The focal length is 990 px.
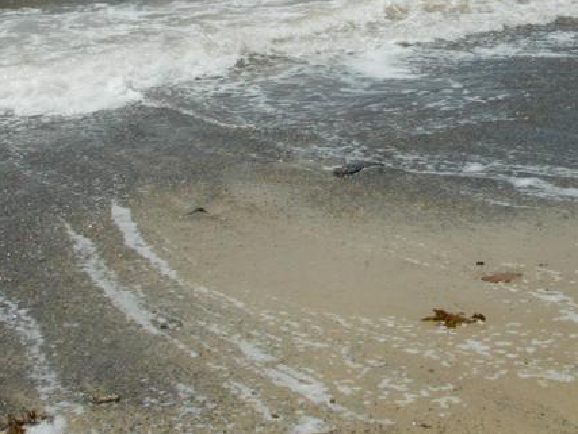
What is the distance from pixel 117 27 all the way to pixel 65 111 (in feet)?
9.14

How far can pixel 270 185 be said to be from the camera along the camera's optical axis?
5258mm

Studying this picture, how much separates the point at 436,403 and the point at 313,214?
1797 mm

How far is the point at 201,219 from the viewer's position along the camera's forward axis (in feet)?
15.8

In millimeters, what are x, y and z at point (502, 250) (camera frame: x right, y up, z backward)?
(944, -149, -4439)

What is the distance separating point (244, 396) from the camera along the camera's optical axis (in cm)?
329

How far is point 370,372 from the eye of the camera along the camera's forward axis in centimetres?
342

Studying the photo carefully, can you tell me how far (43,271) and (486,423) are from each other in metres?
2.05

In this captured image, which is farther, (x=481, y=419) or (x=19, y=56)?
(x=19, y=56)

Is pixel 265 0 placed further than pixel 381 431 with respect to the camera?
Yes

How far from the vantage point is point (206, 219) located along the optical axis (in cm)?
482

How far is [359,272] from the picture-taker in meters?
4.22

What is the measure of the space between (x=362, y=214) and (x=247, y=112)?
6.23ft

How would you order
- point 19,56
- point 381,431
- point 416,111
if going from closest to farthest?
point 381,431 → point 416,111 → point 19,56

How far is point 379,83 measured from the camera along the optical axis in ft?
23.8

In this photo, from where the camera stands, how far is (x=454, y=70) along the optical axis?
757 centimetres

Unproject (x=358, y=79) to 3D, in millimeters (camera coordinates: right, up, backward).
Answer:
(509, 1021, -7363)

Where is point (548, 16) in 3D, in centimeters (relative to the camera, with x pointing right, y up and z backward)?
(243, 188, -941)

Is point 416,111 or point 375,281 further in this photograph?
point 416,111

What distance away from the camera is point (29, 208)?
4919 mm

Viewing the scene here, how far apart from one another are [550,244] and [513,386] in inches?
52.0

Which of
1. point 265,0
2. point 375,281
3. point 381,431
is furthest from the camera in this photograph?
point 265,0

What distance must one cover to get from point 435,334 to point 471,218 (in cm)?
126
